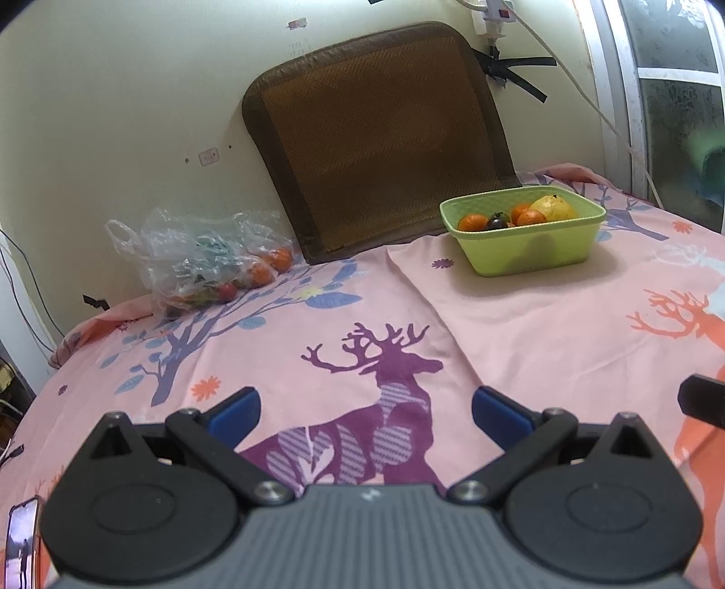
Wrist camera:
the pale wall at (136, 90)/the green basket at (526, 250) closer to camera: The green basket.
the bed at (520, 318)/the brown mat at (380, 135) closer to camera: The bed.
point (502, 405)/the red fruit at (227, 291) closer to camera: Point (502, 405).
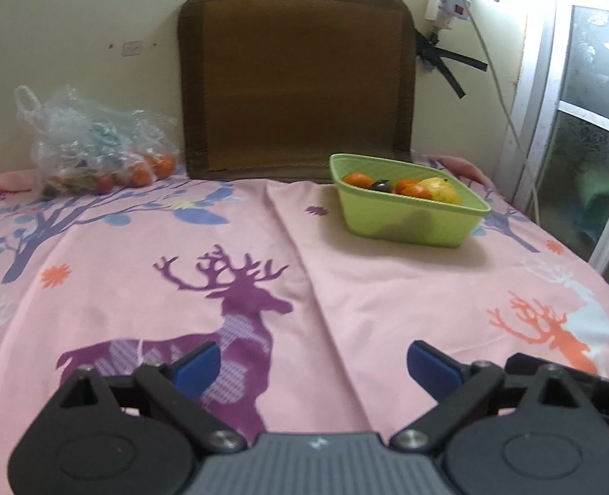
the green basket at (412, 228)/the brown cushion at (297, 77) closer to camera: The green basket.
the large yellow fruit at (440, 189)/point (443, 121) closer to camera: The large yellow fruit at (440, 189).
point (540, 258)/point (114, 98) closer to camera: Point (540, 258).
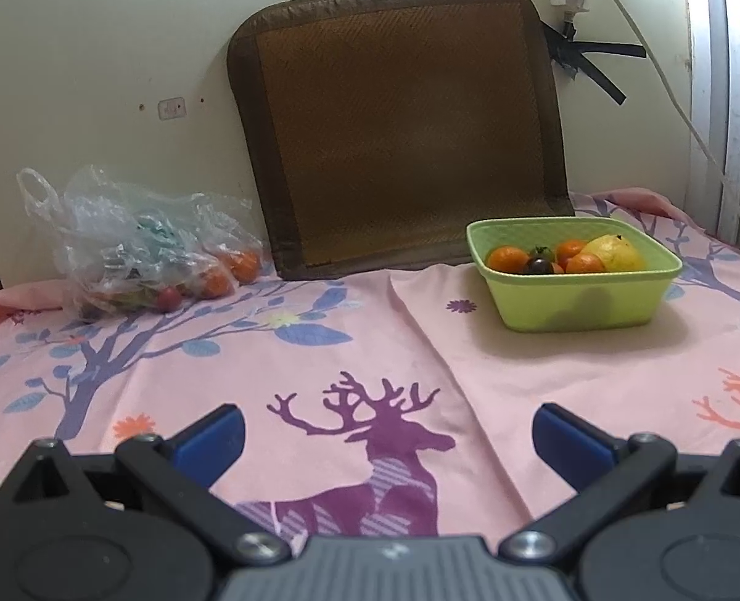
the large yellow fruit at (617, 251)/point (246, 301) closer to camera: The large yellow fruit at (617, 251).
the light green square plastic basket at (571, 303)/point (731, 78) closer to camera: The light green square plastic basket at (571, 303).
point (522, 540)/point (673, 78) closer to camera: Point (522, 540).
